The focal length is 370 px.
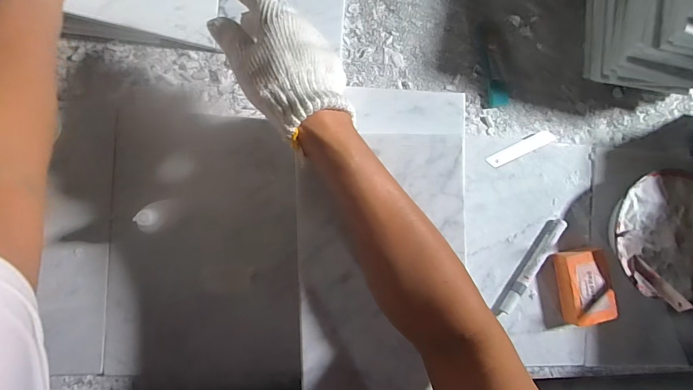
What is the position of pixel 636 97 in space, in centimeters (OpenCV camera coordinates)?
(42.4, -14.3, 53.6)

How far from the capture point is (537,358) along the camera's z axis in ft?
1.630

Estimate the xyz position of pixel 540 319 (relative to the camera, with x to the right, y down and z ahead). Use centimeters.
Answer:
(26.0, 16.7, 49.0)

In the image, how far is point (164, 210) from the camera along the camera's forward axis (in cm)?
42.4

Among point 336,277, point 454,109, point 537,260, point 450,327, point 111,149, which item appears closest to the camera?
point 450,327

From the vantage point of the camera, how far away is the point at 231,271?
0.427 metres

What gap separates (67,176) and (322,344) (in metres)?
0.347

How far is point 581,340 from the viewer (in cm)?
50.5

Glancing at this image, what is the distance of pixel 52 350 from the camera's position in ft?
1.339

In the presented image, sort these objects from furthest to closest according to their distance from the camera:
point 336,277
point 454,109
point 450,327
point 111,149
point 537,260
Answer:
point 537,260, point 111,149, point 454,109, point 336,277, point 450,327

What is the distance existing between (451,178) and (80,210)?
40.5 cm

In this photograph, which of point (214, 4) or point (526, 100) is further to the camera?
point (526, 100)

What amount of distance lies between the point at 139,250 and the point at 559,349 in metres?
0.550

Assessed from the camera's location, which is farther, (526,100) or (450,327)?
(526,100)

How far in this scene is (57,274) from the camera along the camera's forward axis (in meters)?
0.410

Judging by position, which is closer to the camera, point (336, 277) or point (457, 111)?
point (336, 277)

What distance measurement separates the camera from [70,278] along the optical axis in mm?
411

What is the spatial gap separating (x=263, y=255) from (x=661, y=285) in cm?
47.9

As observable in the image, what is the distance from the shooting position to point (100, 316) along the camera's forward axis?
41.6cm

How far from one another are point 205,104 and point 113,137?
109 millimetres

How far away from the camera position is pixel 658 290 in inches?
17.49

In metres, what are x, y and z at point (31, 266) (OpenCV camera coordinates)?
(-0.192, 0.044, 0.223)

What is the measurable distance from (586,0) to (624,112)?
0.171 meters
